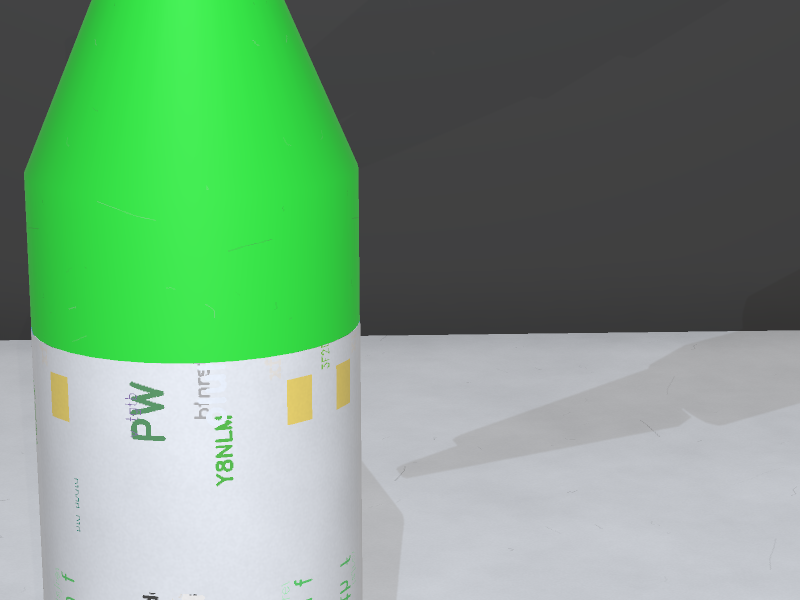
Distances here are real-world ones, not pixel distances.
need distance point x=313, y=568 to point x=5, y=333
approximately 622 millimeters
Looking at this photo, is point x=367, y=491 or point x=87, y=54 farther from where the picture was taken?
point x=367, y=491
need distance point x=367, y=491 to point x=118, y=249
approximately 396 millimeters
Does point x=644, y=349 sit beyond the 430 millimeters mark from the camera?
yes
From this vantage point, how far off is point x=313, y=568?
approximately 459 millimeters
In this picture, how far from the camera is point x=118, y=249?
approximately 432 millimeters
